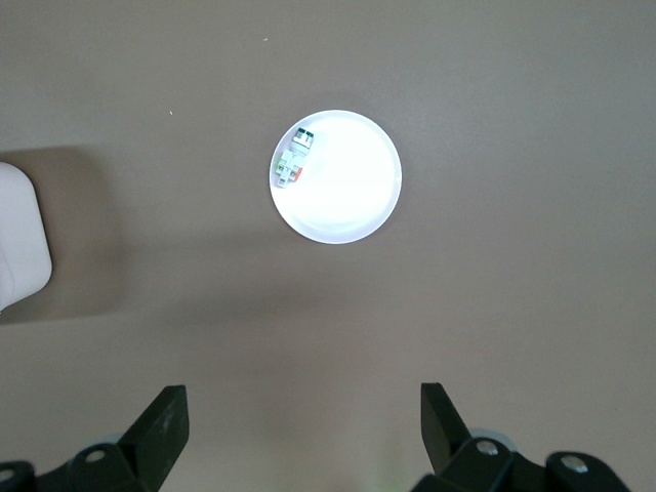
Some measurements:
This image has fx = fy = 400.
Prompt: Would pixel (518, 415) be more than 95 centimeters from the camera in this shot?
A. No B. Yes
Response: A

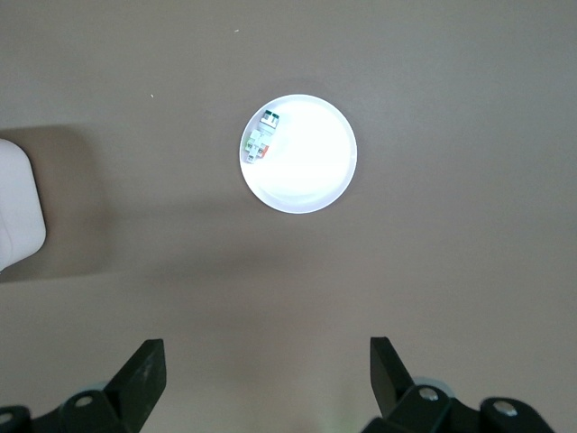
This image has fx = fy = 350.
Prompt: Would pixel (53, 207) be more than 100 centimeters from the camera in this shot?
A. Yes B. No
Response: B

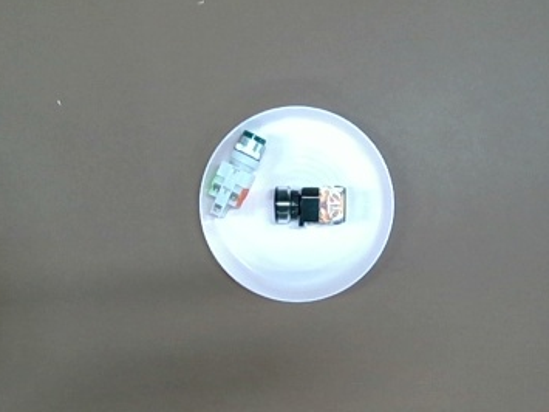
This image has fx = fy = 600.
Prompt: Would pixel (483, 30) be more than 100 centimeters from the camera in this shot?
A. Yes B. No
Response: B

